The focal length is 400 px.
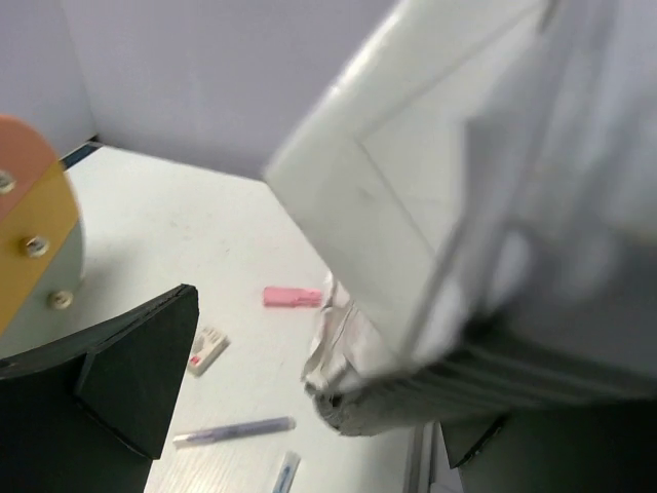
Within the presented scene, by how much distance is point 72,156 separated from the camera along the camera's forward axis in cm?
75.5

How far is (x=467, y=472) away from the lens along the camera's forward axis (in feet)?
0.326

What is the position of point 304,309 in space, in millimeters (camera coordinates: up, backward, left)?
(-79, -536, 22)

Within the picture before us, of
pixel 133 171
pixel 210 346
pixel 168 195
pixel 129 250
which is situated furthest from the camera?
pixel 133 171

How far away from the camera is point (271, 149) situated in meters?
0.751

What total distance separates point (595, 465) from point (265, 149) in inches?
29.32

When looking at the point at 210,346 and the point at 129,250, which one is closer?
the point at 210,346

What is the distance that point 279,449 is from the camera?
40.3cm

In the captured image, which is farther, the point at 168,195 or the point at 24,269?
the point at 168,195

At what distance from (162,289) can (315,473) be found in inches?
12.02

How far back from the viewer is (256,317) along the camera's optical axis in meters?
0.519

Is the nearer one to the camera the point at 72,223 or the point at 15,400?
the point at 15,400

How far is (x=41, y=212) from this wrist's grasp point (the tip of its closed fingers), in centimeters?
38.7

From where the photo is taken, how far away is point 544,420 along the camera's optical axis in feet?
0.215

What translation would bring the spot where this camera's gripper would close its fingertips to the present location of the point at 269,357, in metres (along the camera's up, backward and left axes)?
(-0.111, -0.329, 0.056)

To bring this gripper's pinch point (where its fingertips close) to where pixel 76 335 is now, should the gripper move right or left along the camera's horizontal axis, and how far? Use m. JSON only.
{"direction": "left", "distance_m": 0.052}

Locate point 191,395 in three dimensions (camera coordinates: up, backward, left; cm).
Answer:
(-15.8, -43.5, 14.0)

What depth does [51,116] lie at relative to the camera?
0.719 m

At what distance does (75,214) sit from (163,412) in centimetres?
44.4

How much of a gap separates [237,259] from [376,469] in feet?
1.097

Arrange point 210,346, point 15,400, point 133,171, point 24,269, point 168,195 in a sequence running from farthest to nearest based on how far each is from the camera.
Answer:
1. point 133,171
2. point 168,195
3. point 210,346
4. point 24,269
5. point 15,400

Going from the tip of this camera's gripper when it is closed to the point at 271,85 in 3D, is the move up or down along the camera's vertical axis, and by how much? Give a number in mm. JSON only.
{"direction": "up", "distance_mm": 294}

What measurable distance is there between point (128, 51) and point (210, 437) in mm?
658

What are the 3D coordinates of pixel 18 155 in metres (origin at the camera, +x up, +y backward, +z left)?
(0.089, -0.376, 0.285)

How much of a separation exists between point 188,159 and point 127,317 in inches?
30.32

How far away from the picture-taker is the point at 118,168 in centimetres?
73.7

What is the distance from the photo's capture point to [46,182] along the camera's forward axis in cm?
41.8
